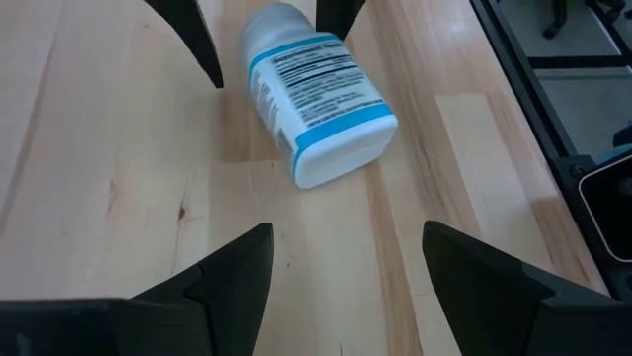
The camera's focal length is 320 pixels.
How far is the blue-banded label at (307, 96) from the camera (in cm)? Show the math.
True size ~ 4.9 cm
Edges: (266, 123), (356, 64)
Apparent size = sqrt((356 - 266)**2 + (123 - 64)**2) = 108 px
Depth = focal length * true size / apparent size = 320 * 4.9 / 108 = 14.5 cm
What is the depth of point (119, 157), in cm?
15.7
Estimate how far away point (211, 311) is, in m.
0.061
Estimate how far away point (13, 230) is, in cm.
13.8
